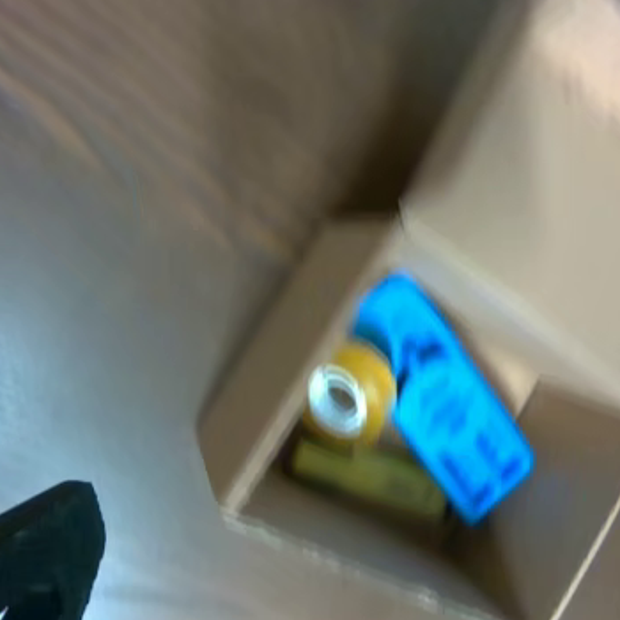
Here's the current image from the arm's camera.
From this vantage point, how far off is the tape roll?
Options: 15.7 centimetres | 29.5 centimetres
29.5 centimetres
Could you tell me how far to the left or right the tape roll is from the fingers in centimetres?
0.5 centimetres left
